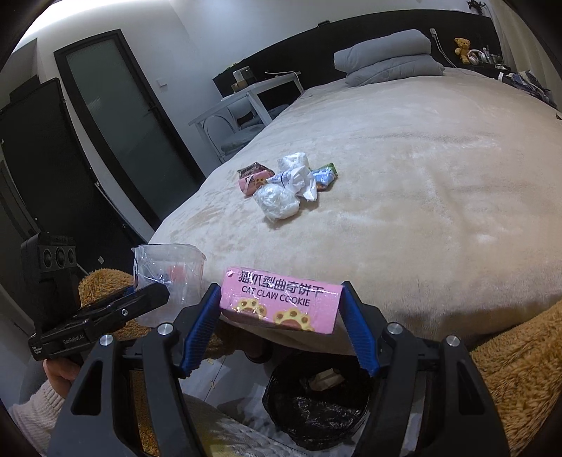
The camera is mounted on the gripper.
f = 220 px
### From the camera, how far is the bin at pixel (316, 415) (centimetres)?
about 41.7cm

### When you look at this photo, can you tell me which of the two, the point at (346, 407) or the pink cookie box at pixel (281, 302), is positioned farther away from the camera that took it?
the point at (346, 407)

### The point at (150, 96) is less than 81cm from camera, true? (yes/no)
no

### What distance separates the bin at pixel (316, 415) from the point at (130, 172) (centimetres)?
about 172.8cm

